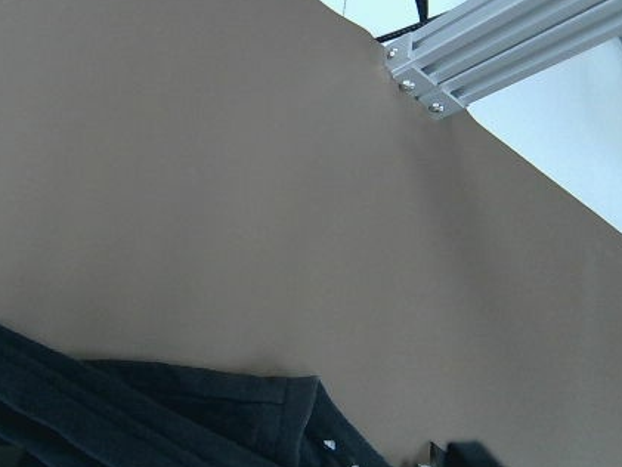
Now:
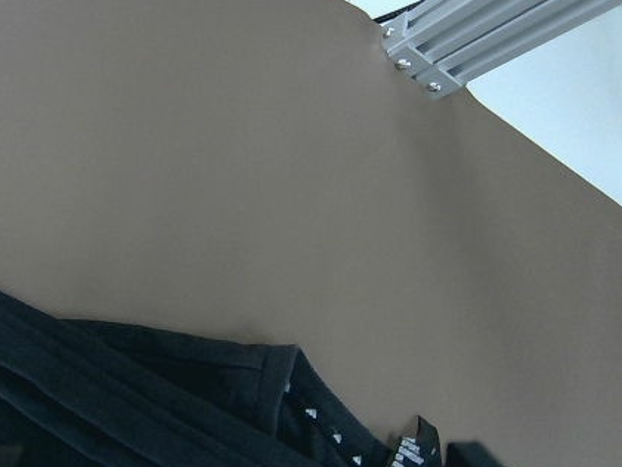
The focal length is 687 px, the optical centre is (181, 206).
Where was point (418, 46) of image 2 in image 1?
[423, 67]
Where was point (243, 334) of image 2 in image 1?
[261, 368]
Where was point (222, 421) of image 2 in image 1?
[246, 462]
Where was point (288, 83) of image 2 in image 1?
[297, 105]
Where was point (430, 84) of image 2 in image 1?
[433, 105]
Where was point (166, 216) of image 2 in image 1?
[182, 247]
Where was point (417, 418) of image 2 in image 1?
[429, 444]
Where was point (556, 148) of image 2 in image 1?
[540, 162]
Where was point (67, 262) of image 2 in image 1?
[85, 299]
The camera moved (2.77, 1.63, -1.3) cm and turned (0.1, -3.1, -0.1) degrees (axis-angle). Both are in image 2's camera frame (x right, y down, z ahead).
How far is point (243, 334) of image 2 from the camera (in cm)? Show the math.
Match in image 1: (261, 368)
Lens distortion: small
With the camera's turn undone = (261, 368) rotated by (-0.1, 3.1, 0.1) degrees = (299, 371)
Disparity in x = 299 − 243 = 56 px
Pixels from centre = 299 − 181 = 118 px
Depth = (focal length × move right − pixels from centre × move ahead) ÷ disparity = (687 × 2.77 − 118 × (-1.3)) ÷ 56 = (1902.99 − (-153.4)) ÷ 56 = 2056.39 ÷ 56 = 36.7 cm
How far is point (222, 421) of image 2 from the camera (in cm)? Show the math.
Match in image 1: (246, 462)
Lens distortion: small
With the camera's turn undone = (246, 462) rotated by (-0.1, 3.1, 0.1) degrees = (283, 465)
Disparity in x = 283 − 222 = 61 px
Pixels from centre = 283 − 181 = 102 px
Depth = (focal length × move right − pixels from centre × move ahead) ÷ disparity = (687 × 2.77 − 102 × (-1.3)) ÷ 61 = (1902.99 − (-132.6)) ÷ 61 = 2035.59 ÷ 61 = 33.4 cm
